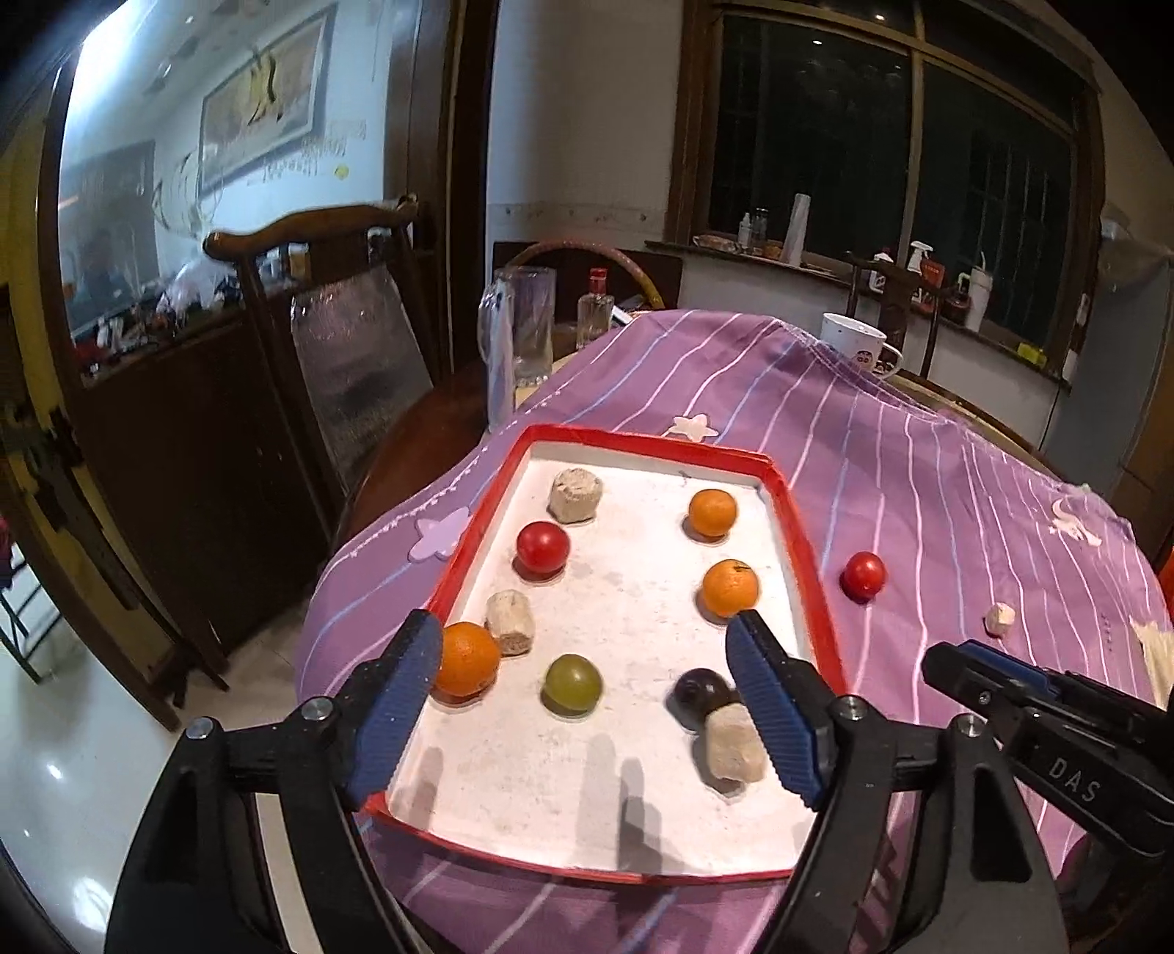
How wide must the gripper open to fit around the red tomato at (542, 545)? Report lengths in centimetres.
3.1

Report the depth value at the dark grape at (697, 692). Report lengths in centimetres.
18.5

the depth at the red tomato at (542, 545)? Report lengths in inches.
10.1

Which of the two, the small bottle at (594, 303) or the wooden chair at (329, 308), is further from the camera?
small bottle

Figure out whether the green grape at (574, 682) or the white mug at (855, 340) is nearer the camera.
green grape

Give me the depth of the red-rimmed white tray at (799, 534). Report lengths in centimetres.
27.2

